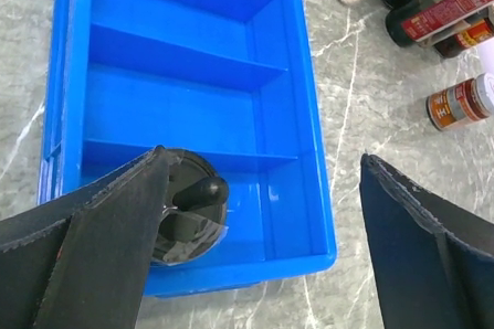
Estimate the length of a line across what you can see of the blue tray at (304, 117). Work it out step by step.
Real span ~ 21.5 cm
Edges: (47, 80), (309, 45)
Span in pixels = sqrt((309 - 47)**2 + (80 - 45)**2) = 264 px
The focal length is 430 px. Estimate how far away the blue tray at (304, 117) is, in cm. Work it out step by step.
Depth = focal length * real span / span in pixels = 430 * 21.5 / 264 = 35.0 cm
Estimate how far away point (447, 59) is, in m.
0.767
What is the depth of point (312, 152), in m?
0.359
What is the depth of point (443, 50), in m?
0.747
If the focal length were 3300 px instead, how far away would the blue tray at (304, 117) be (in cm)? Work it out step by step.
Depth = focal length * real span / span in pixels = 3300 * 21.5 / 264 = 268.8 cm
